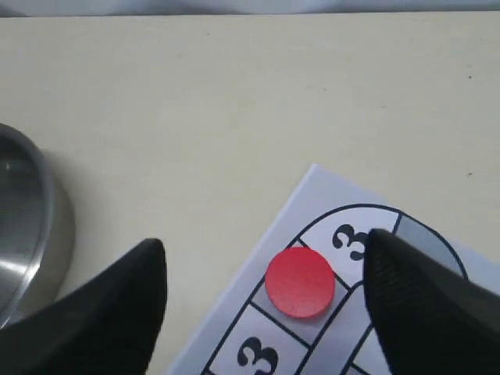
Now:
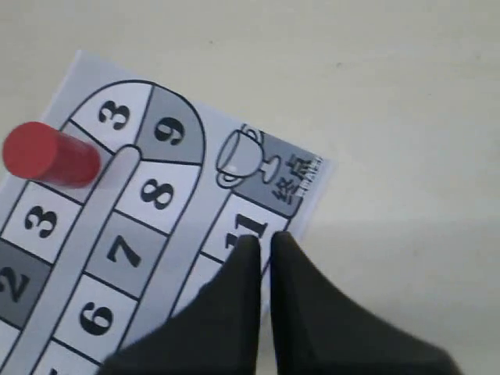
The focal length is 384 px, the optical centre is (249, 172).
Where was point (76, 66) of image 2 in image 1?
[309, 181]
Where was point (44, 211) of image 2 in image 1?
[263, 346]
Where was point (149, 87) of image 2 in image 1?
[396, 215]
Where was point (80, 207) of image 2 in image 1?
[307, 351]
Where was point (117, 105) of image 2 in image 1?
[356, 231]
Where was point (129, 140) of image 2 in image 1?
hidden
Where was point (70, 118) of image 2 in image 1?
[299, 237]
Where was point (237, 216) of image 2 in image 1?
out of view
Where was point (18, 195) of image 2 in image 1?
[234, 319]
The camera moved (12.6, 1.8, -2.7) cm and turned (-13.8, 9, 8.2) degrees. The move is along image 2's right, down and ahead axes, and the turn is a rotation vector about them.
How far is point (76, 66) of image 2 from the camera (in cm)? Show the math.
Match in image 1: (309, 181)
Lens distortion: small
Corrected for the turn = (309, 181) rotated by (13.8, -9, -8.2) degrees = (243, 83)
Parallax in x = 243 - 76 = 167 px
Pixels from centre = 243 - 249 = -6 px
Depth = (focal length * move right - pixels from centre * move ahead) / parallax = (384 * 12.6 - (-6) * (-2.7)) / 167 = (4838.4 - 16.2) / 167 = 4822.2 / 167 = 28.9 cm
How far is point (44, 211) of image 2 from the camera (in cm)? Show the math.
Match in image 1: (263, 346)
Lens distortion: small
Corrected for the turn = (263, 346) rotated by (13.8, -9, -8.2) degrees = (220, 245)
Parallax in x = 220 - 44 = 176 px
Pixels from centre = 220 - 249 = -29 px
Depth = (focal length * move right - pixels from centre * move ahead) / parallax = (384 * 12.6 - (-29) * (-2.7)) / 176 = (4838.4 - 78.3) / 176 = 4760.1 / 176 = 27.0 cm
